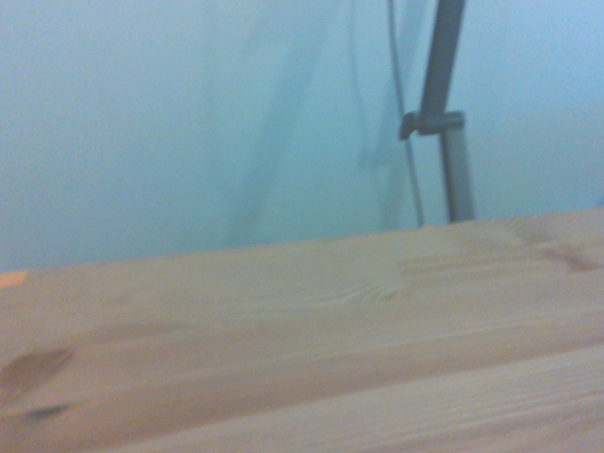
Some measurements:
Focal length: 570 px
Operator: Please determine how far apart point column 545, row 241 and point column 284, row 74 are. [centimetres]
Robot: 36.8 centimeters
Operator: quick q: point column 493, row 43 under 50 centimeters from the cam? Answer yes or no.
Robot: no
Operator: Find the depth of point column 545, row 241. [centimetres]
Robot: 53.0 centimeters
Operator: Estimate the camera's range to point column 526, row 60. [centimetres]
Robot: 79.0 centimeters
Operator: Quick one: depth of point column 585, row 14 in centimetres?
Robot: 77.1 centimeters
